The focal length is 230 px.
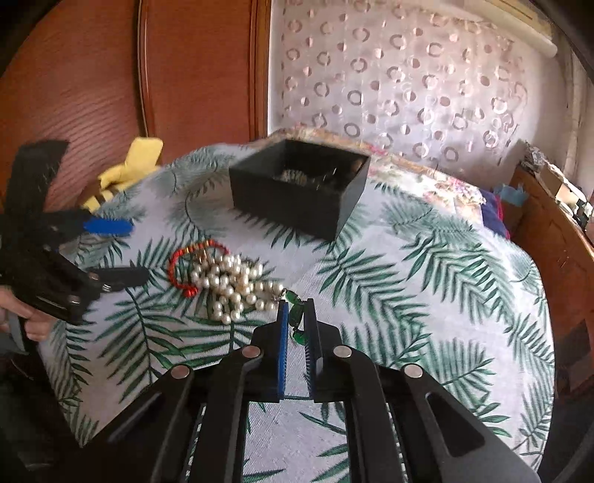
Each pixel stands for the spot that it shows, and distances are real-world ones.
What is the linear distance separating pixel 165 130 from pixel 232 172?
85.5 centimetres

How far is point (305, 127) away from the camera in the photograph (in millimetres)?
1382

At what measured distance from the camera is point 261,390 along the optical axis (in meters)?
0.07

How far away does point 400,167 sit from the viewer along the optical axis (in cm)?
111.6

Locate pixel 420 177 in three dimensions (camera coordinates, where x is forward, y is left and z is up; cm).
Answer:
(106.0, -66.8, 39.5)

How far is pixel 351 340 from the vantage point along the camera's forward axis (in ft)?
0.51

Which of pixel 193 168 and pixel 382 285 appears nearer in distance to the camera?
pixel 382 285

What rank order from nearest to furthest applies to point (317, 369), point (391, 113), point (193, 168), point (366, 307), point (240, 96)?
point (317, 369) → point (366, 307) → point (193, 168) → point (240, 96) → point (391, 113)

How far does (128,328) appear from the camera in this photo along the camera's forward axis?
148mm

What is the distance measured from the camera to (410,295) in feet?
0.60

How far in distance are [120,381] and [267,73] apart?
249.4 centimetres

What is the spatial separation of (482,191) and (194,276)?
153.7cm

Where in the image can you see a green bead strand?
(297,316)

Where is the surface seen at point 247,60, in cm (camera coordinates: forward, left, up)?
(94.6, 27.8, 108.7)

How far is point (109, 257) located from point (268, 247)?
7.65 inches

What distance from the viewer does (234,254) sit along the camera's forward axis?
8.46 inches

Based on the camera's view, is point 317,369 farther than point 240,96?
No

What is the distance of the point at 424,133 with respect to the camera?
1.56 m
